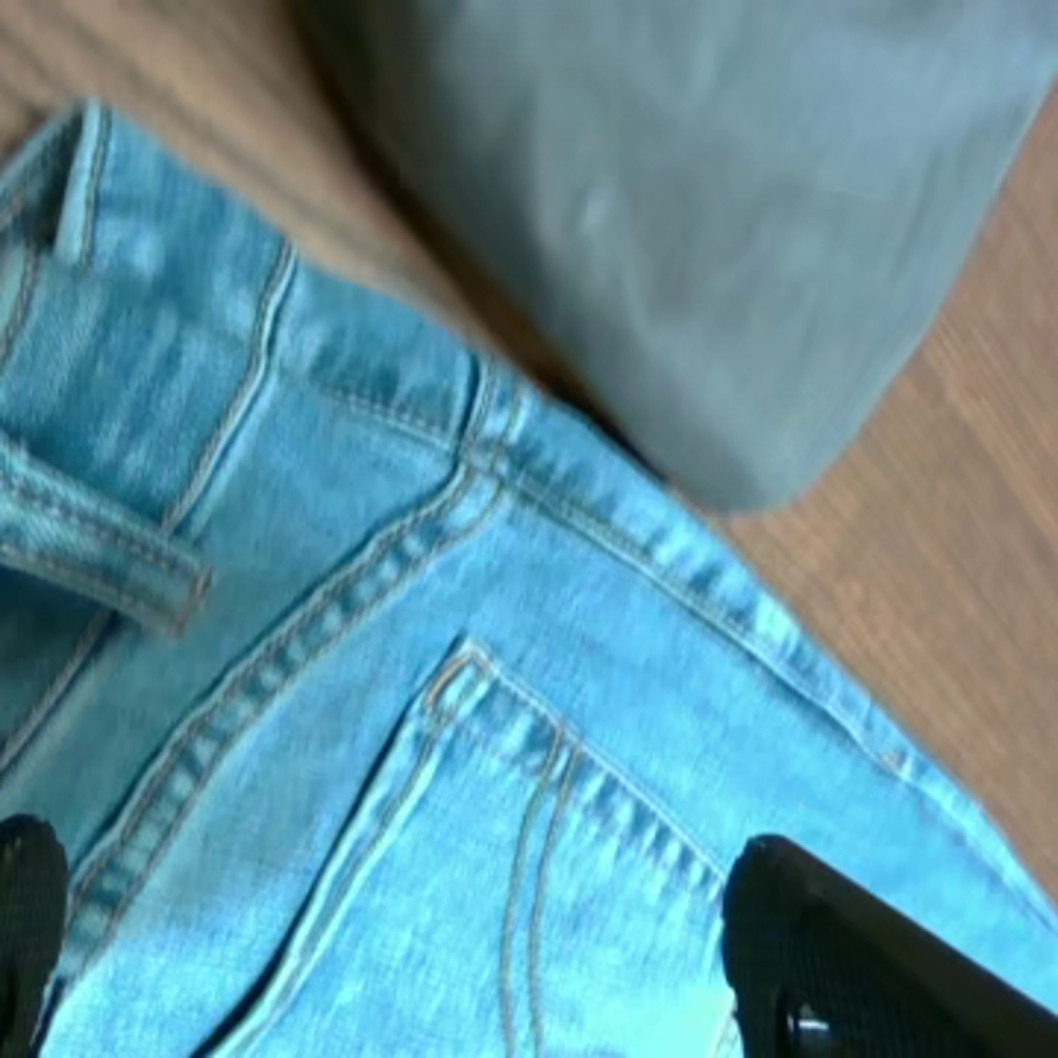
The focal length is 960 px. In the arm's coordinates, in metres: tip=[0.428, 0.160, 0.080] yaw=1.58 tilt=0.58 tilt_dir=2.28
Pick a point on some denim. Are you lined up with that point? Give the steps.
Denim: at (180, 571)
Spot straight below the gripper: (206, 696)
Gap right in the picture ≈ -0.004 m
Gap up in the picture ≈ 0.021 m
Picture right, in the arm's axes = (cos(yaw), sin(yaw)) = (cos(1.58), sin(1.58)) = (-0.009, 1.000)
Picture up, in the arm's axes = (-sin(yaw), cos(yaw)) = (-1.000, -0.009)
Move = gap right × picture right + gap up × picture up = -0.004 × (-0.009, 1.000) + 0.021 × (-1.000, -0.009) = (-0.021, -0.004) m
Goal = tip + move = (0.428, 0.160) + (-0.021, -0.004) = (0.407, 0.156) m
Distance to move = √((-0.021)² + (-0.004)²) = 0.021 m
Lined up (within 0.02 m)? 0.021 ≥ 0.02, so no
